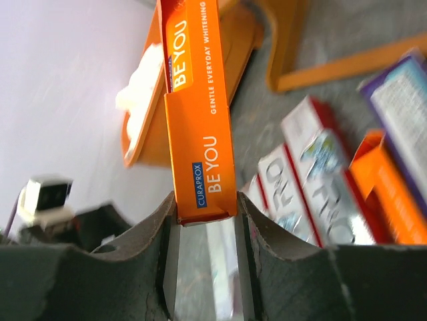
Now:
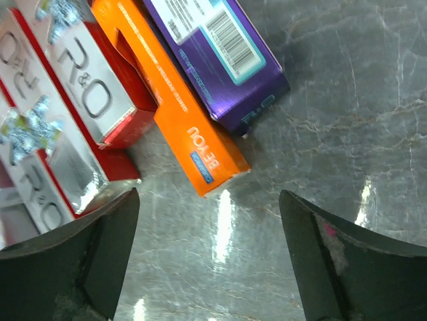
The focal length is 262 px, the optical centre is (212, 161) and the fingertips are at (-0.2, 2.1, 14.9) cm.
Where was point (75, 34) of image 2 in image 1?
[332, 180]
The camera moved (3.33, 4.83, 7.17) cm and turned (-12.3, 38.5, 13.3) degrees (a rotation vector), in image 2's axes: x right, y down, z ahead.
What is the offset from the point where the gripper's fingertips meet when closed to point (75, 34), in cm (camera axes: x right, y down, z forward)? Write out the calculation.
In image 1: (332, 180)
Lens distortion: small
Without the rotation = (332, 180) rotated by (12.3, -38.5, -13.3) degrees = (143, 116)
Disparity in y = 116 - 34 = 82 px
Pixels from centre = 116 - 161 = -45 px
Depth = (focal length * move down - pixels from centre * move ahead) / disparity = (262 * 4.83 - (-45) * 7.17) / 82 = (1265.46 - (-322.65)) / 82 = 1588.11 / 82 = 19.4 cm
Right of the camera ≈ -10.3 cm
Down from the camera ≈ -9.5 cm
Offset = (right, down, depth) - fingertips = (-10.3, -9.5, 19.4) - (-0.2, 2.1, 14.9) = (-10.1, -11.6, 4.5) cm
Between the fingers? no
